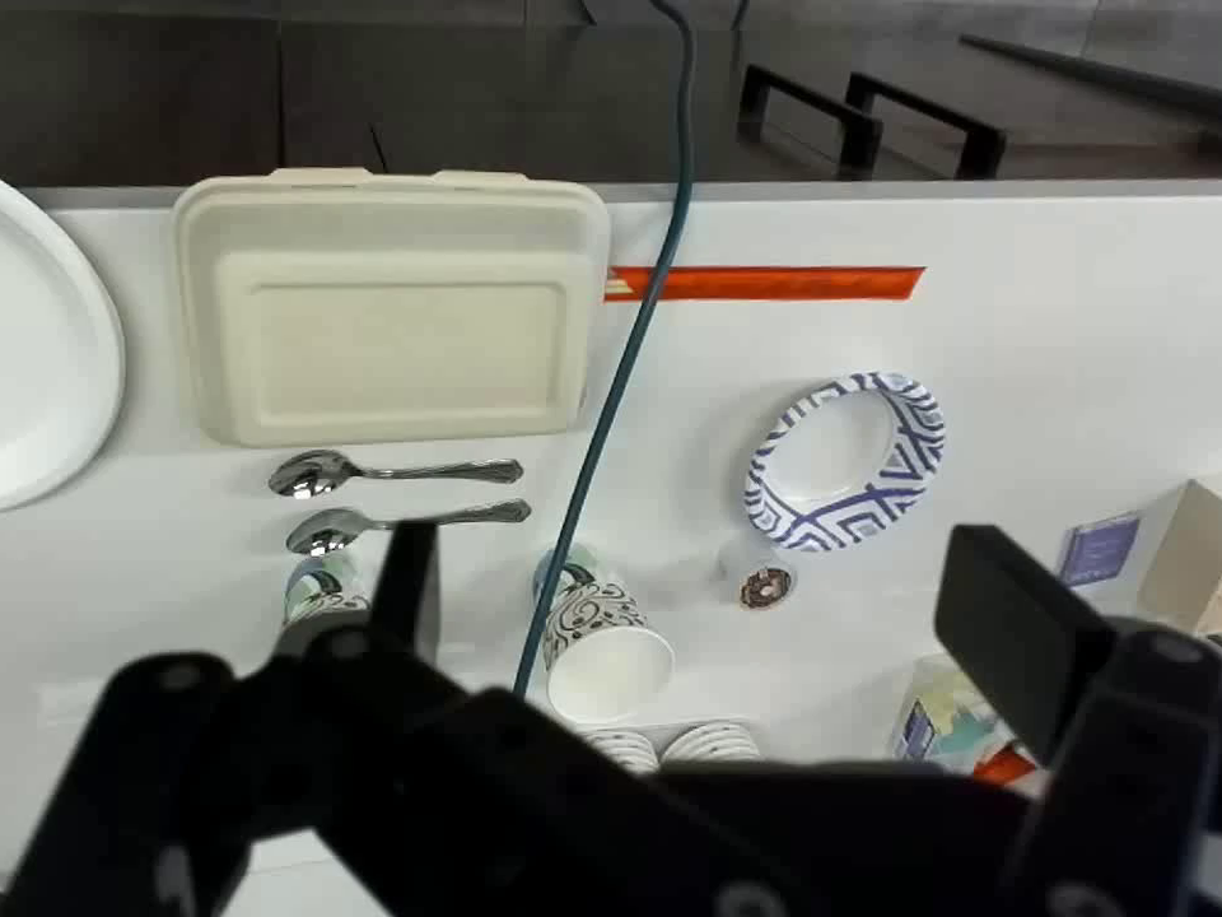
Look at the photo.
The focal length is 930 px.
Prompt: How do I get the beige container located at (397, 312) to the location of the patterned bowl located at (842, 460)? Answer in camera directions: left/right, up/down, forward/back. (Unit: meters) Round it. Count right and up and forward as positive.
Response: [+0.30, -0.07, +0.21]

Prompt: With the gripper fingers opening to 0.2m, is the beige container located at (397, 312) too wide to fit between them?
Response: No

